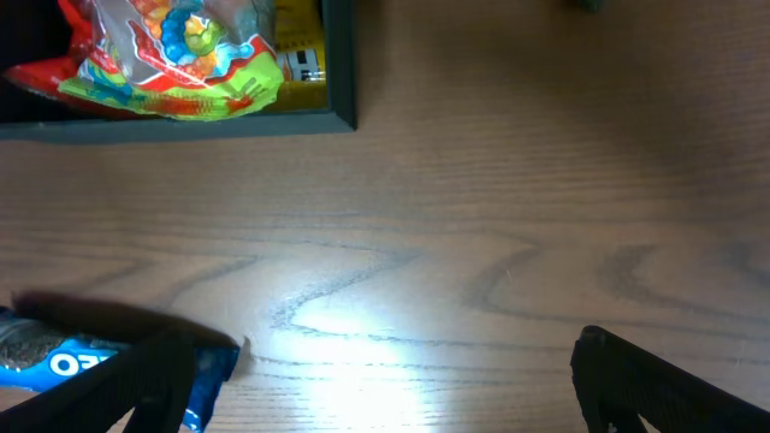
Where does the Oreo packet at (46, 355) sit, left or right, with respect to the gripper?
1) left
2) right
1
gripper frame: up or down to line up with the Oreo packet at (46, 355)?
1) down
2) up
1
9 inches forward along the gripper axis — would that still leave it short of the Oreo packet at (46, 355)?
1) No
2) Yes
1
